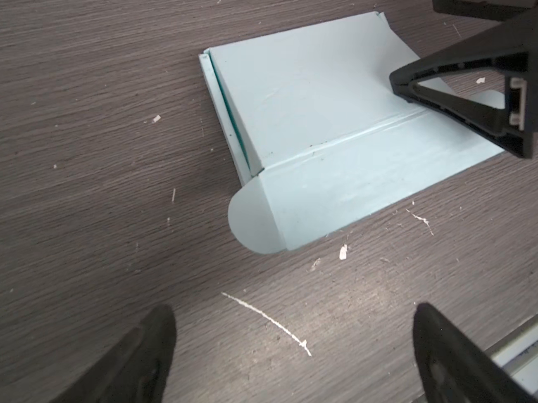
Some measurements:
Question: Range to the lid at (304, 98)? (Unit: cm) Round it.
Answer: 18 cm.

Question: Relative to the gripper's current aim, how far over and up or down is the lid? (Unit: cm) Round it.
Answer: 1 cm right / 4 cm up.

